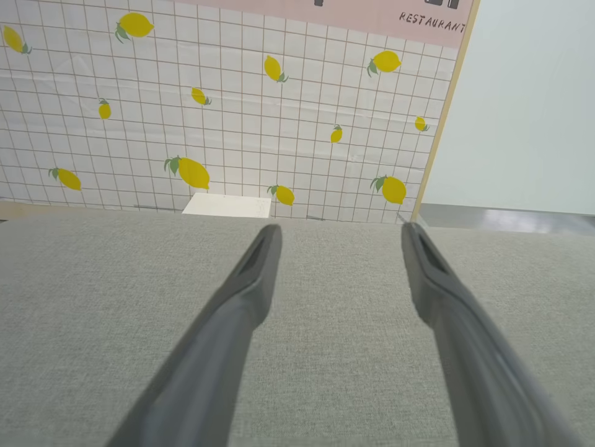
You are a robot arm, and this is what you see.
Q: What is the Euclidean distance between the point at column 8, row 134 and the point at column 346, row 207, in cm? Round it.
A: 90
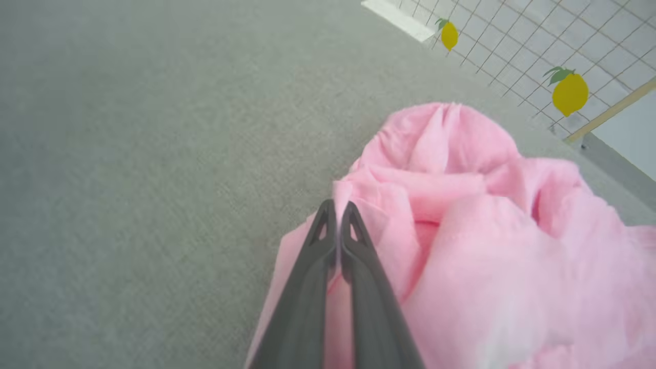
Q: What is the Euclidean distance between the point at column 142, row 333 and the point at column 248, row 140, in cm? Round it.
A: 12
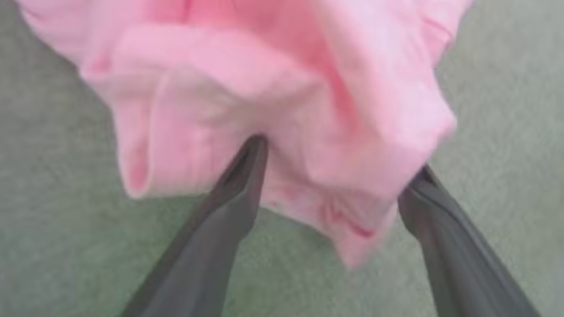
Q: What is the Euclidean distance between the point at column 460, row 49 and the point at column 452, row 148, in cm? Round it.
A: 6
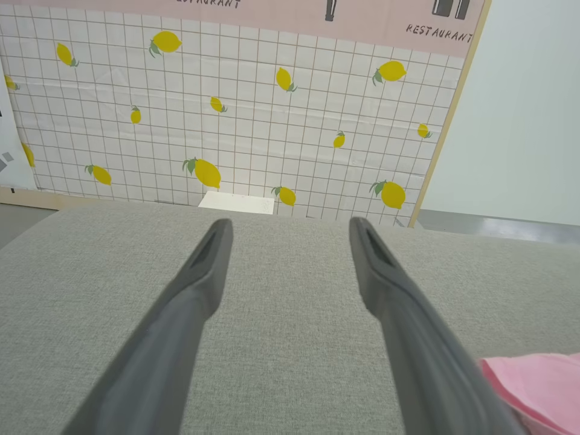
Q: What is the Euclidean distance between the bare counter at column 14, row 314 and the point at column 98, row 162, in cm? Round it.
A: 77
